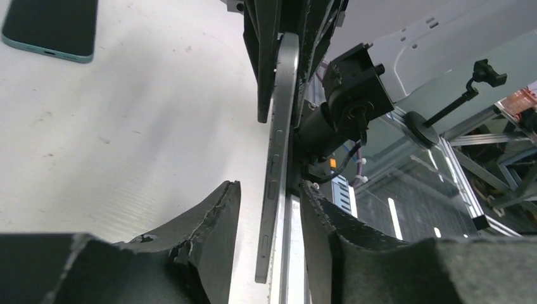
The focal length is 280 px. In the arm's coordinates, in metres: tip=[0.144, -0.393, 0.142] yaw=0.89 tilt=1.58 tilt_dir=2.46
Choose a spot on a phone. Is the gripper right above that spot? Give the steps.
Phone: at (49, 25)
Spot straight below the gripper: (191, 258)
Offset right in the picture ~ -0.190 m
Offset up in the picture ~ 0.192 m
Picture right, in the arm's axes = (cos(yaw), sin(yaw)) = (cos(0.89), sin(0.89)) = (0.629, 0.777)
Picture up, in the arm's axes = (-sin(yaw), cos(yaw)) = (-0.777, 0.629)
Move = offset right * picture right + offset up * picture up = -0.190 * (0.629, 0.777) + 0.192 * (-0.777, 0.629) = (-0.269, -0.027) m
Goal = tip + move = (0.144, -0.393) + (-0.269, -0.027) = (-0.125, -0.420) m
Distance to move = sqrt((-0.269)**2 + (-0.027)**2) = 0.270 m
Lined up (within 0.02 m)? 0.270 >= 0.02, so no
